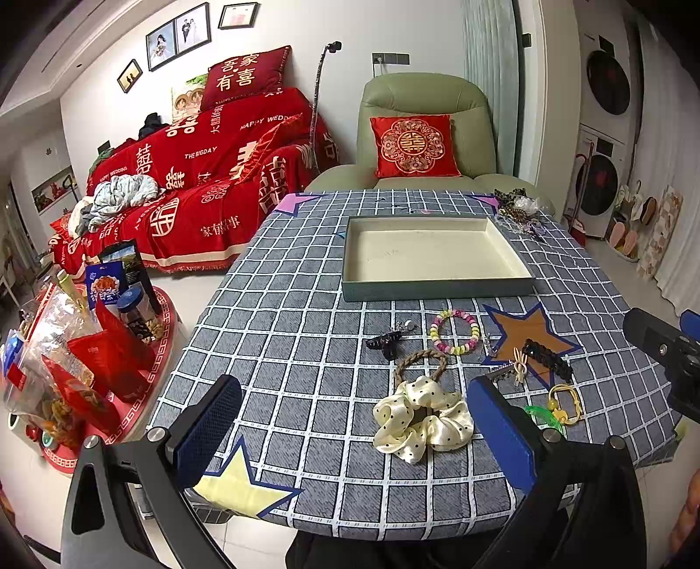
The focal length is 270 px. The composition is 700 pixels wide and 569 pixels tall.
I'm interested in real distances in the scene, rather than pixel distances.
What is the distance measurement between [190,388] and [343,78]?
2015 mm

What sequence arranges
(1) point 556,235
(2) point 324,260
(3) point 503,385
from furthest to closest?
(1) point 556,235 → (2) point 324,260 → (3) point 503,385

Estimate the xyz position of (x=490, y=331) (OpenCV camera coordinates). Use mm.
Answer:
(179, 42, 317)

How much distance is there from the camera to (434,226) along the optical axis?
0.514 m

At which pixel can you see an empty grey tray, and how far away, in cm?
(438, 290), 35.8 cm

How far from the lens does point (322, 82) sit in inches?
56.76

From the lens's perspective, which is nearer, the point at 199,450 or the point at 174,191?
the point at 199,450

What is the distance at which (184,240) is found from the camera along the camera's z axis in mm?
1279

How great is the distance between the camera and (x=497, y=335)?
0.312 metres

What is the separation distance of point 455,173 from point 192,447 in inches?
53.32

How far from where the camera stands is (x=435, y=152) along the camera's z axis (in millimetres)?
1113

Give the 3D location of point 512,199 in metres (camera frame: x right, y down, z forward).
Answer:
(0.418, -0.262, 0.587)

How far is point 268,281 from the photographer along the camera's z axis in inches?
17.06

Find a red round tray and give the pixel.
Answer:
(167, 328)

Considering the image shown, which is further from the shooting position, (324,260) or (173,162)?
(173,162)

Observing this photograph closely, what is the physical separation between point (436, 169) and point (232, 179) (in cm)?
109.9

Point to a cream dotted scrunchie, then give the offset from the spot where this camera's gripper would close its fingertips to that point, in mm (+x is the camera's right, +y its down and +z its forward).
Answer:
[422, 418], offset (65, 75, 97)

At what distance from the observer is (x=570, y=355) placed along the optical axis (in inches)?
10.48

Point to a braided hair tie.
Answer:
[420, 361]

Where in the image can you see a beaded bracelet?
(454, 331)

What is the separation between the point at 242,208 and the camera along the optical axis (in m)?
1.175

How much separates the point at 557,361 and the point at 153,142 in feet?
8.373

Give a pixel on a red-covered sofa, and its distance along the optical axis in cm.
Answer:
(197, 175), 154.9 cm
